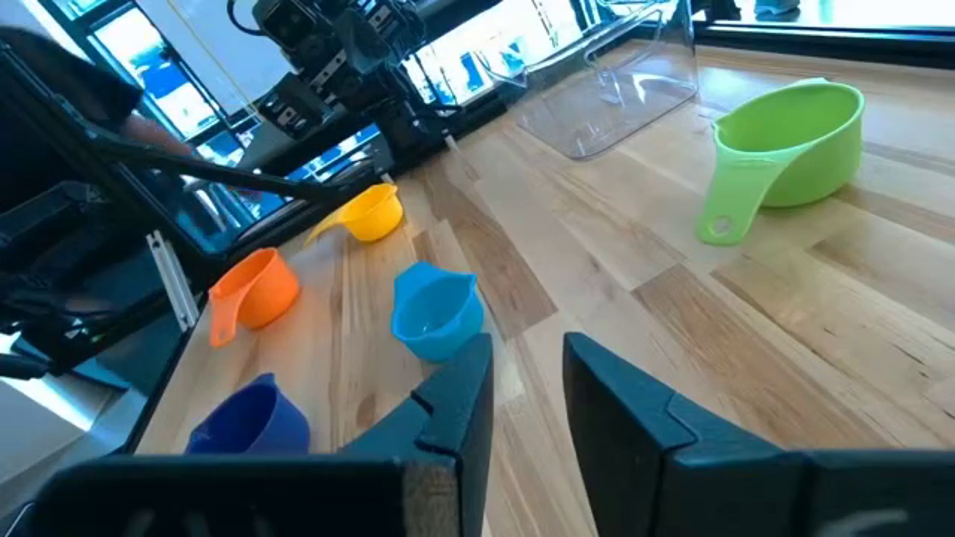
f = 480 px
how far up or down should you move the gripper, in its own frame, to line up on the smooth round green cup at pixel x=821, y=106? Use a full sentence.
The TCP, moving up or down in gripper coordinates to center on the smooth round green cup at pixel x=821, y=106, needs to go 5 cm up.

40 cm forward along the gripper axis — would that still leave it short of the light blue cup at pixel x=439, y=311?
No.

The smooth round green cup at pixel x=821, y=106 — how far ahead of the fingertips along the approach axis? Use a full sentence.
The remaining forward travel before the fingers are even with the smooth round green cup at pixel x=821, y=106 is 22 cm.

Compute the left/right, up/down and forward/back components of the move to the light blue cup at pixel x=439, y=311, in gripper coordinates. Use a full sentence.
The hand-frame displacement from the fingertips to the light blue cup at pixel x=439, y=311 is 5 cm to the left, 10 cm down and 23 cm forward.

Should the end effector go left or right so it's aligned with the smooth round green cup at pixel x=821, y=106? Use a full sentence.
With the gripper as reference, the smooth round green cup at pixel x=821, y=106 sits to the right.

